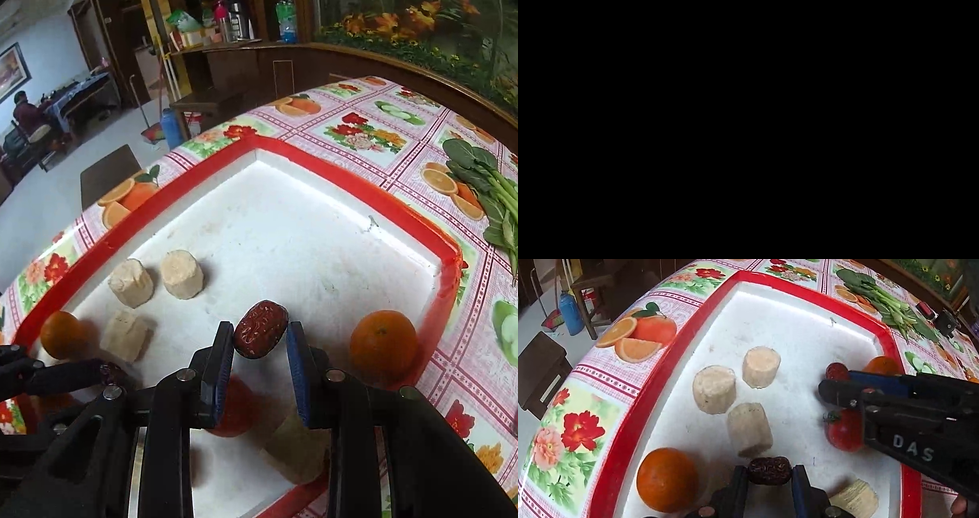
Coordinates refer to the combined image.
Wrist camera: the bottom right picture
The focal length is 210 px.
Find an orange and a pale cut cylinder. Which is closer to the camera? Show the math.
Orange: pixel (667, 480), depth ≈ 9.0 cm
Pale cut cylinder: pixel (749, 429), depth ≈ 11.9 cm
Depths: 9.0 < 11.9
Closer: orange
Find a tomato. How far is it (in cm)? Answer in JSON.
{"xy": [843, 429], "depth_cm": 13.6}
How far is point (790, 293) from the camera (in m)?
0.215
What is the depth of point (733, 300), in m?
0.212
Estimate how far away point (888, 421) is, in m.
0.080
